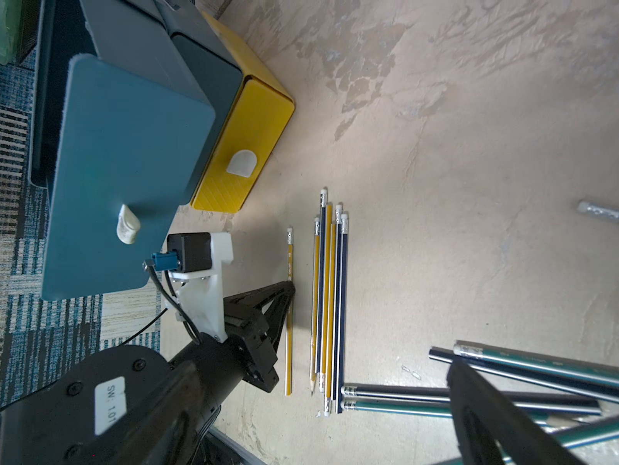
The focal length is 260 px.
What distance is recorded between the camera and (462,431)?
0.280 ft

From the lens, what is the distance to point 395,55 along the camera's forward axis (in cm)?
24.6

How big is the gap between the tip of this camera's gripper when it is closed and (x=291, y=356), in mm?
247

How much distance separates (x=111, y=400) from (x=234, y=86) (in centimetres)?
27.3

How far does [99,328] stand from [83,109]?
26.12 inches

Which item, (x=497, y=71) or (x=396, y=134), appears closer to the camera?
(x=497, y=71)

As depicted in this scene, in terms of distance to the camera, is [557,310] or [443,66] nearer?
[557,310]

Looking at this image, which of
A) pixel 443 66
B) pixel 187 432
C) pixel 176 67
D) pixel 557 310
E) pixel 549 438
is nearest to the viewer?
pixel 549 438

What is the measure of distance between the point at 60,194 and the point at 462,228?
270mm

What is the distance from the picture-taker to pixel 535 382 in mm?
160

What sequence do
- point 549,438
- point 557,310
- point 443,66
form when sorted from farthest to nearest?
point 443,66, point 557,310, point 549,438

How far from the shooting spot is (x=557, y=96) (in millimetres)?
162

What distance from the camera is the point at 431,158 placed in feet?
0.714

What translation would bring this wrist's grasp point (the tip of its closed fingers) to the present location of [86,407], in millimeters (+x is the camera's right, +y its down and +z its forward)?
(-130, 42, 58)

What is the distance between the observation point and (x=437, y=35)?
0.719 ft

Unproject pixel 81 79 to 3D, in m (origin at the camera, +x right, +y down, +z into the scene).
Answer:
(-0.109, -0.068, 0.130)

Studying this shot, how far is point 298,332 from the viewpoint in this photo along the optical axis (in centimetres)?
31.7

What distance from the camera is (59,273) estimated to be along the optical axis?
0.658 feet

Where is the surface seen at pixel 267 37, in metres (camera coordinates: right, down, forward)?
(-0.062, -0.278, 0.401)

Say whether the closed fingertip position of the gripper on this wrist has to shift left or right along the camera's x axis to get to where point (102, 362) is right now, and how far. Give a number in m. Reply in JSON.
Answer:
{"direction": "left", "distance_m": 0.126}

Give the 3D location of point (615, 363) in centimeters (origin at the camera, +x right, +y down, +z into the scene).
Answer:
(17.3, 6.9, 13.9)

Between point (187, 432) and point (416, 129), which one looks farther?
point (416, 129)

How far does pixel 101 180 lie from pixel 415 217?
229 millimetres

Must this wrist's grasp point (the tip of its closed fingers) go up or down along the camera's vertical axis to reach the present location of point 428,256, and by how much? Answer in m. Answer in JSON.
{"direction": "up", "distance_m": 0.031}

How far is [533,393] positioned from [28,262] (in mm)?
823

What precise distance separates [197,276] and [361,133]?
203 mm

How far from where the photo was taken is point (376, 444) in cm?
23.8
